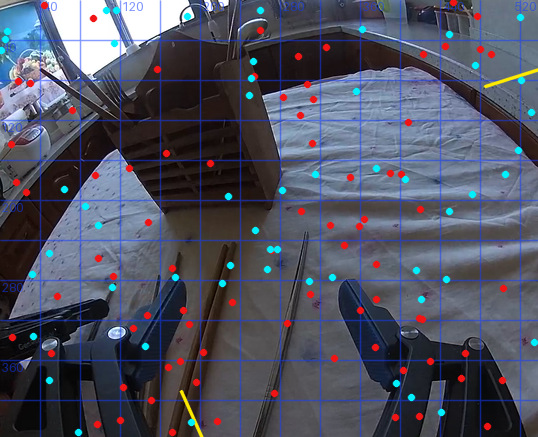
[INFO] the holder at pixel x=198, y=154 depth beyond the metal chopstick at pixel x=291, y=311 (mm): 48
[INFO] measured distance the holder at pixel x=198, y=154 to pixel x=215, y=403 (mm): 197
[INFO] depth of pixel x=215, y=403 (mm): 130
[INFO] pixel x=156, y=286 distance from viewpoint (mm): 211
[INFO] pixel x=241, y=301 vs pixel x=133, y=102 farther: pixel x=133, y=102
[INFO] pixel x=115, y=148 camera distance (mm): 1340
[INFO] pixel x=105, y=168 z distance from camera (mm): 499
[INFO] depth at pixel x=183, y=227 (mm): 262
